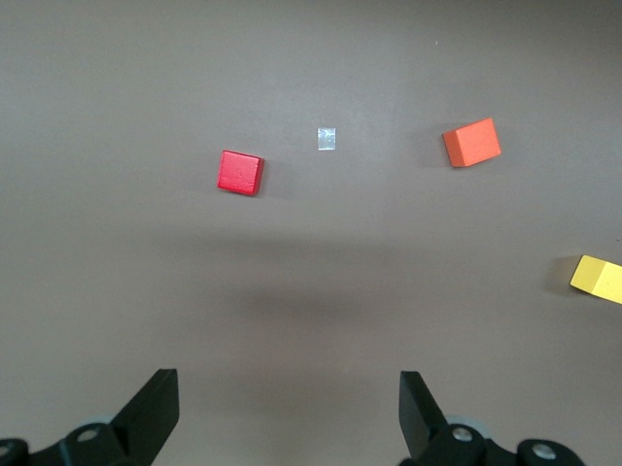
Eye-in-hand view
In a left-right mirrored copy of the photo, which side of the red block at (240,170) is the yellow cube at (597,277) on, right or left?
(1) right (2) left
2
With the origin at the yellow cube at (597,277) and x increasing to the left in the image, is the red block at (240,170)'s x coordinate positive or negative?
(1) positive (2) negative
1
